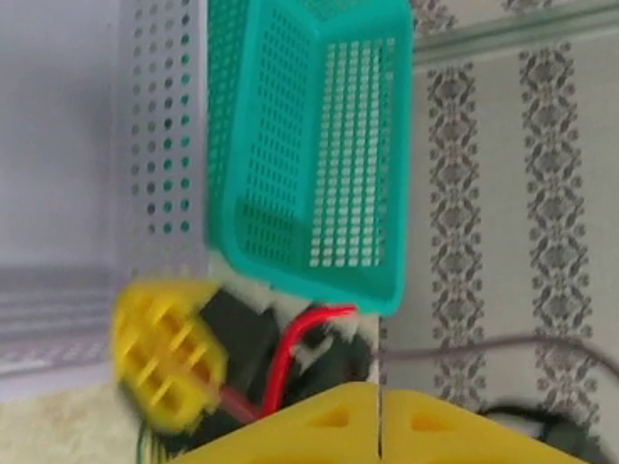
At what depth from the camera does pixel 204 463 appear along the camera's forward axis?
0.072m

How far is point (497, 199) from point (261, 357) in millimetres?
623

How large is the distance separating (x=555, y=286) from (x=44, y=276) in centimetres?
57.2

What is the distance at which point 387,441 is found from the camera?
7.5 cm

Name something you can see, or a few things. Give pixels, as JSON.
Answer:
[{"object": "red cable", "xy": [290, 340]}]

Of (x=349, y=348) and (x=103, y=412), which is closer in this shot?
(x=349, y=348)

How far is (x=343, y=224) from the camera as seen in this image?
2.201 ft

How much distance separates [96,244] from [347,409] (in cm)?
42.2

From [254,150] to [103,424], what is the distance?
273mm

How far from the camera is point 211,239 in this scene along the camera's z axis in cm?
44.8

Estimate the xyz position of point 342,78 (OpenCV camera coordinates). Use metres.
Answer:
(0.036, -0.168, 0.715)

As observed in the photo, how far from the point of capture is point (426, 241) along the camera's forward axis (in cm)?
88.0

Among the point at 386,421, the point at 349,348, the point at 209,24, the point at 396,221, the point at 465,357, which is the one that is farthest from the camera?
the point at 465,357

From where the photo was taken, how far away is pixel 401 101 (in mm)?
682

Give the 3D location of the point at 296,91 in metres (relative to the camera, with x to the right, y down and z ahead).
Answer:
(-0.013, -0.149, 0.696)

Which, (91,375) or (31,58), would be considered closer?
(91,375)

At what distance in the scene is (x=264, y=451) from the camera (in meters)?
0.074

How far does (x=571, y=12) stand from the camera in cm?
77.9
